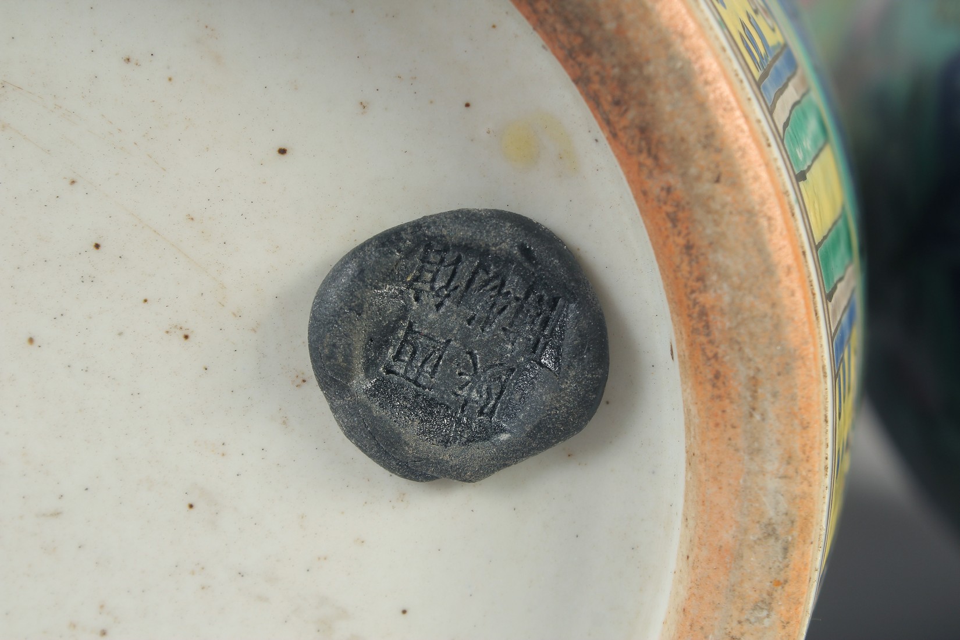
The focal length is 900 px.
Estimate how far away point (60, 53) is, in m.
0.059
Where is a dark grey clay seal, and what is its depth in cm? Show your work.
Position in the image: (458, 344)
Edges: (311, 359), (605, 330)
Size in the image = √((605 - 311)² + (359 - 330)²) = 295 px
True size ≈ 1.9 cm
Depth = focal length · true size / size in the image = 900 · 1.9 / 295 = 5.8 cm
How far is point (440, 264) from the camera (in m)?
0.057
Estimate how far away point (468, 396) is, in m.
0.058
